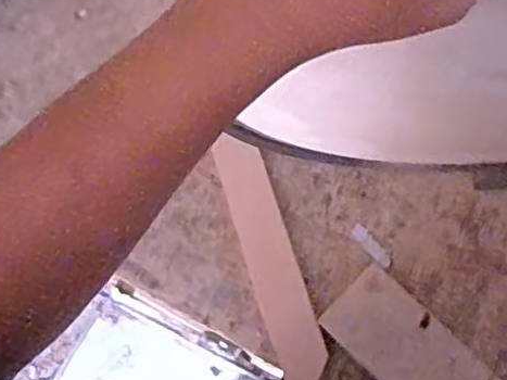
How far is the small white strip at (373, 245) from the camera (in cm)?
72.0
